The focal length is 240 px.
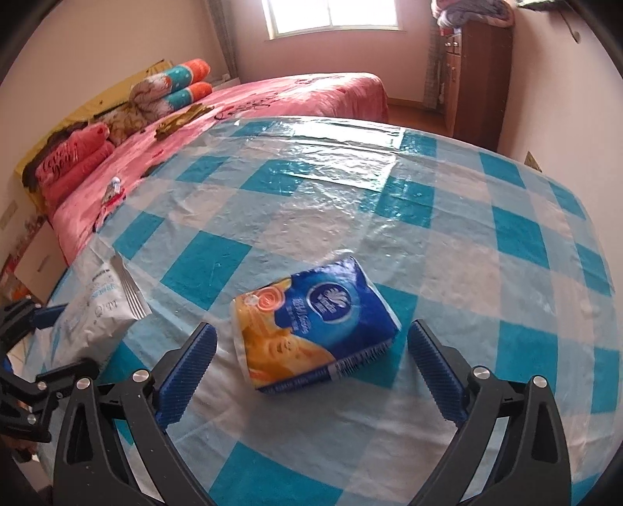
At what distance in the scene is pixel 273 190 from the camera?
7.99 inches

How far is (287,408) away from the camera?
9.9 cm

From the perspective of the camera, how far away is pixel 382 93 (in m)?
1.23

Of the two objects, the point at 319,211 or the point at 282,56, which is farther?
the point at 282,56

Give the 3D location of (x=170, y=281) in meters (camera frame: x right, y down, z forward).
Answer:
(-0.106, 0.017, 0.155)

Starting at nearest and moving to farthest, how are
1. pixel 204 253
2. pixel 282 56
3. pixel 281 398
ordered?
pixel 281 398 → pixel 204 253 → pixel 282 56

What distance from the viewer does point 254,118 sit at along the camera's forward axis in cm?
34.4

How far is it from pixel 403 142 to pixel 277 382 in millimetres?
267

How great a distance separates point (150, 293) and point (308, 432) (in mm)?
146

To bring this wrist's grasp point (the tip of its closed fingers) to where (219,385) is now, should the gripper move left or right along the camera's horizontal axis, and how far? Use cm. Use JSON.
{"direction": "left", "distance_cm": 5.2}

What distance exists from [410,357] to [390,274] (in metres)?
0.05

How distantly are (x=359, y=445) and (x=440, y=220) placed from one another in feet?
0.52

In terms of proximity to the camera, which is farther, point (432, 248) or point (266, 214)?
point (266, 214)

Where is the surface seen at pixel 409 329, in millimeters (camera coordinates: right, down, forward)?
(48, 35, 109)

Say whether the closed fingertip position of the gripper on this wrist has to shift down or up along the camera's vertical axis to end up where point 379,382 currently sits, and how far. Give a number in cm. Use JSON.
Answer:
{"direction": "down", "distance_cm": 2.4}

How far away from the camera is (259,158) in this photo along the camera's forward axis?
24.6 centimetres

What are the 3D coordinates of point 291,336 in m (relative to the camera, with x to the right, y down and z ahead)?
(-0.011, 0.037, 0.108)

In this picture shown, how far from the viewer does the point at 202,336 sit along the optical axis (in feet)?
0.32

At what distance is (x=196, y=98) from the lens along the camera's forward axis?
1535 millimetres

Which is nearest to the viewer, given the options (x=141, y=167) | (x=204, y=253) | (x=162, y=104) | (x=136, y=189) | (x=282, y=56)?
(x=204, y=253)

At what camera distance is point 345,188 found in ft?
0.64

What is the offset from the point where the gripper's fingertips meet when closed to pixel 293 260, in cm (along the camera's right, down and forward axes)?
(-1.4, -3.5, 2.5)

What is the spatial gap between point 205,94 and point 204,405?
2.33 metres

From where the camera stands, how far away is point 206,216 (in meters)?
0.19

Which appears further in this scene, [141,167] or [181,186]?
[141,167]

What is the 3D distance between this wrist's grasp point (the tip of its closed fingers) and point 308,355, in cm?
3.0
